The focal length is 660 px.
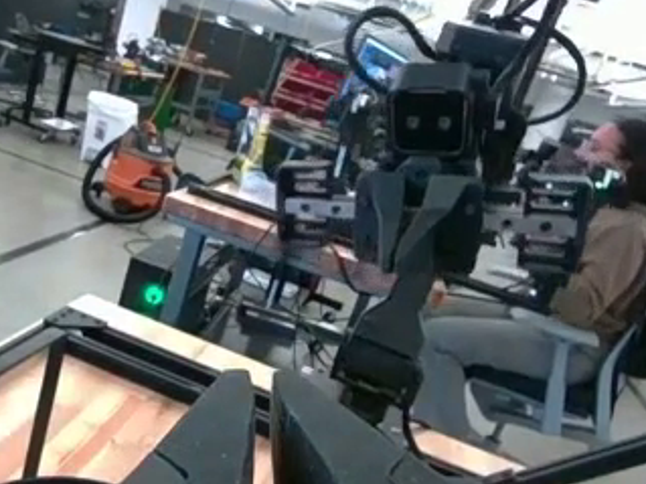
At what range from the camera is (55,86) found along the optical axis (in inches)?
206.77

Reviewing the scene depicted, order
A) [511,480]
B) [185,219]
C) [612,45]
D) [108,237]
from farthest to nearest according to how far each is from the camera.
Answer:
1. [612,45]
2. [108,237]
3. [185,219]
4. [511,480]

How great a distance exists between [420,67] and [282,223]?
0.430 feet

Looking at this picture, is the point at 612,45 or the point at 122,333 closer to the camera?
the point at 122,333

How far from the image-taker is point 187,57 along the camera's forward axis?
478.5 cm

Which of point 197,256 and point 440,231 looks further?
point 197,256

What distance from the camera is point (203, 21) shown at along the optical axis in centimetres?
484.0

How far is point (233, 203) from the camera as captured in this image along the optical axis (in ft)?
5.922

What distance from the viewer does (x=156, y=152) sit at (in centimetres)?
421.5

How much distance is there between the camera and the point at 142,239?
12.796 feet

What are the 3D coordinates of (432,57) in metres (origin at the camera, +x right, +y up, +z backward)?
(0.069, 0.121, -0.460)

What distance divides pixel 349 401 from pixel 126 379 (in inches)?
9.82

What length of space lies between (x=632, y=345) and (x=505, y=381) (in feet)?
1.153

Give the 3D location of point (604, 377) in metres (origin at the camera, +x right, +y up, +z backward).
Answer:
(0.772, -0.383, -1.962)

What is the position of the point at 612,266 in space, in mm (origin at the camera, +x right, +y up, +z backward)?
(729, -67, -1828)

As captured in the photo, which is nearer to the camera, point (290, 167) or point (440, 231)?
point (440, 231)

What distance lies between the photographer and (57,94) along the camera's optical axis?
205.33 inches

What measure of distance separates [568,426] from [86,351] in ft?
5.363

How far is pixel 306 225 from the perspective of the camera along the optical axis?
0.452m

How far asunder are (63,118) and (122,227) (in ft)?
5.656

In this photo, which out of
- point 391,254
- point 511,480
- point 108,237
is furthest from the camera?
point 108,237

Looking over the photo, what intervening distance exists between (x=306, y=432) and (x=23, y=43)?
5469mm

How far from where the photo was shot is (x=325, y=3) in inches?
188.61
